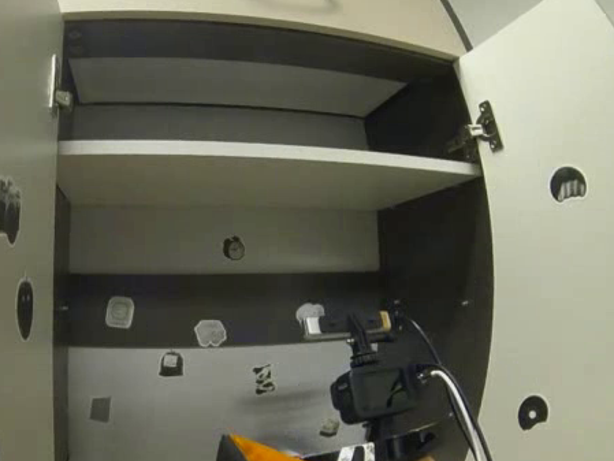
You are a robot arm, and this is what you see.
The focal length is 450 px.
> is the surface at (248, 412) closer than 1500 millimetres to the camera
yep
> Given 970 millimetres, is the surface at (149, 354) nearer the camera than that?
yep
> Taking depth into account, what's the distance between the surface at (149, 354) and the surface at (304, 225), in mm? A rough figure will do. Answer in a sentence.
They're about 318 millimetres apart.
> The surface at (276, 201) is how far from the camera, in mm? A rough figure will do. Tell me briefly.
633 millimetres from the camera.
